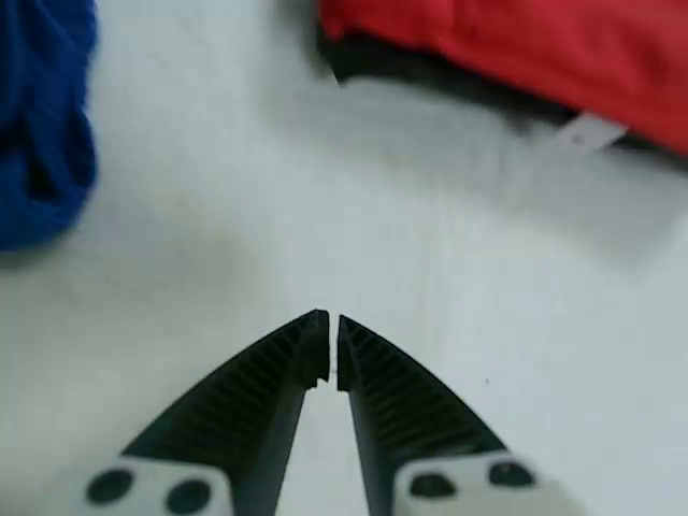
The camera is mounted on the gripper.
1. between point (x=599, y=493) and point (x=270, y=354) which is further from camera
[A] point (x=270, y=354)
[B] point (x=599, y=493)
[B]
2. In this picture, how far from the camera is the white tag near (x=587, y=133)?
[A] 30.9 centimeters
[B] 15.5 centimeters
[B]
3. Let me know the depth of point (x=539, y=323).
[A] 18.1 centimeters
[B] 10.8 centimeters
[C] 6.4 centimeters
[A]
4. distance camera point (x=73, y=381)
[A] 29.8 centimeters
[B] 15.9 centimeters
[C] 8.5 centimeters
[B]
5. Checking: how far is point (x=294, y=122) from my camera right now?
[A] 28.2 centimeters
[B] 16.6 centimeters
[B]
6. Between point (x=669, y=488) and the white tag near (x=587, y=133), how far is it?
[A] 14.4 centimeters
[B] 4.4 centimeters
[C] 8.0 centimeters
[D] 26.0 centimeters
[A]
